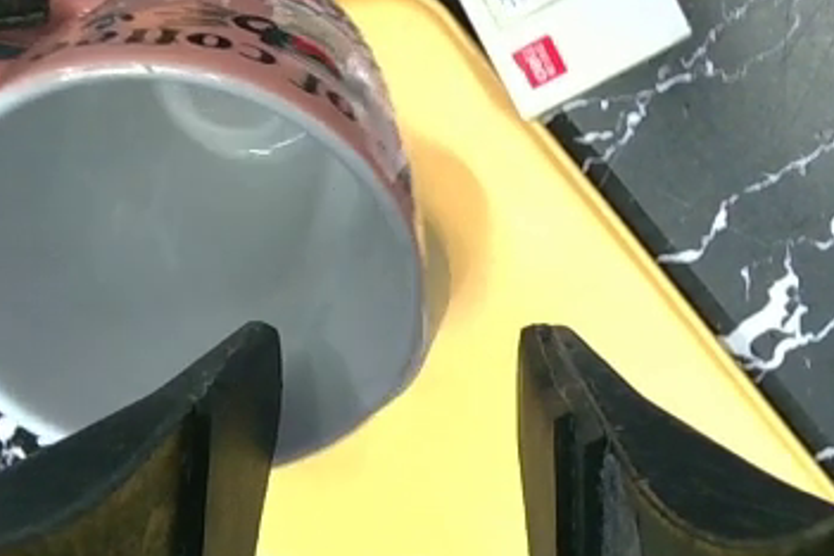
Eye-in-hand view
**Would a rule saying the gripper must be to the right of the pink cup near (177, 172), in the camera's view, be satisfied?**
yes

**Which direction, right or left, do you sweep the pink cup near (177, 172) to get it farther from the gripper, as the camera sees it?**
left

